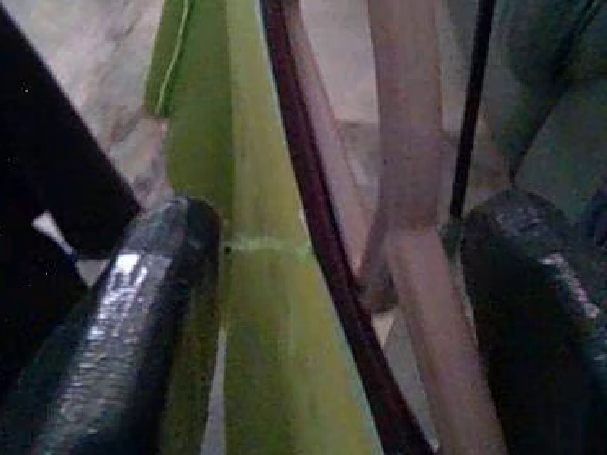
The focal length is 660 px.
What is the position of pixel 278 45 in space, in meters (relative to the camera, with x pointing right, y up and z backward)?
(-0.004, 0.032, -0.112)

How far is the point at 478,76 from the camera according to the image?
0.813 meters

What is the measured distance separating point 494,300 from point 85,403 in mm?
49

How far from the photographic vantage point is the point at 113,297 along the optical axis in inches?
2.71

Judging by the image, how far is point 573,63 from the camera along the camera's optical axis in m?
0.737

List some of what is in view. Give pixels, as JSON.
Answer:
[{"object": "pale wooden hanger", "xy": [400, 118]}]

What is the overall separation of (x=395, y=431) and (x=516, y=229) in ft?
0.094

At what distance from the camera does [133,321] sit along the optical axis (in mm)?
66

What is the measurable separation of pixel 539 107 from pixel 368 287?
2.754 feet

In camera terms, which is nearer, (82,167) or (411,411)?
(411,411)

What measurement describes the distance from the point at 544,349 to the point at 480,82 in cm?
79.7

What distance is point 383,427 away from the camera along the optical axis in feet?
0.274

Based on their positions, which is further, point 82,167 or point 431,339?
point 82,167

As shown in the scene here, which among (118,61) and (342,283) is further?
(118,61)

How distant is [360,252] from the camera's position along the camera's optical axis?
0.095 meters

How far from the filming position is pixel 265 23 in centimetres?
11.6

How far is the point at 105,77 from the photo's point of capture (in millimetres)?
1154

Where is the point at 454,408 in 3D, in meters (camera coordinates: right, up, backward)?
(0.017, -0.020, -0.075)
